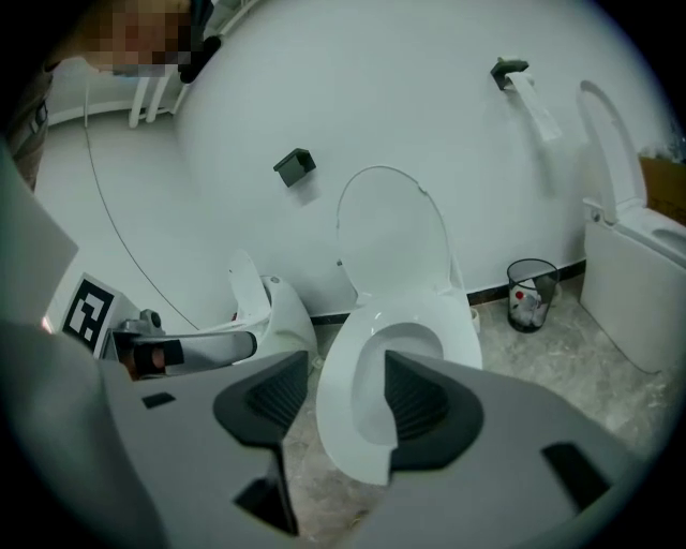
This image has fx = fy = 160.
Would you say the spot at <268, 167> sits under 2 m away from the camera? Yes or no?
Yes.
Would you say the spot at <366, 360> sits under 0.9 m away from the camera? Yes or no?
Yes.
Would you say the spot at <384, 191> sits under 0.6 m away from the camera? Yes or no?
Yes.
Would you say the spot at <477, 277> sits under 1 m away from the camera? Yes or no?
Yes.
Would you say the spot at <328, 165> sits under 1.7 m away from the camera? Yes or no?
Yes.
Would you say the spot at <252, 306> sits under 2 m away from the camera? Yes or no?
Yes.
